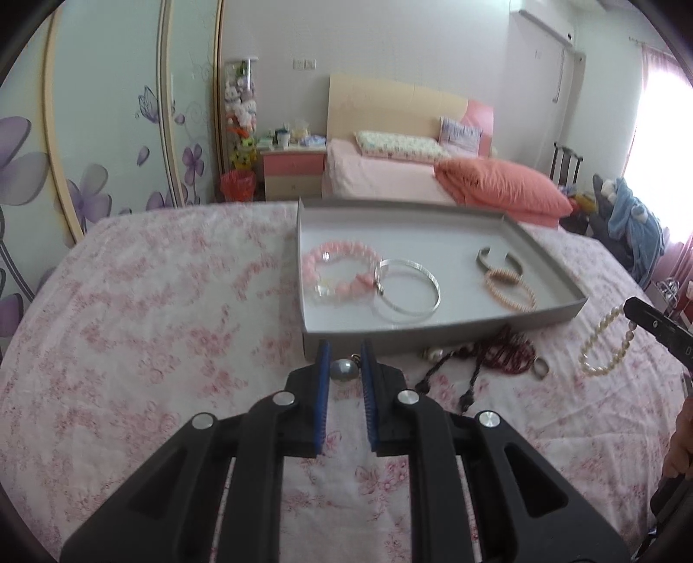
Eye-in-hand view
- Compute the depth of the spot at 543,191 in camera coordinates. Reply in plain English.
- The camera is 104.0 centimeters from the spot at 543,191.
- What is the true 3D distance from the spot at 301,105 to the spot at 543,191? Reply in plain English.
- I get 178.8 centimeters.
- How far does the camera sit from the spot at 426,367? Reply in plain English.
- Looks like 19.2 centimeters.
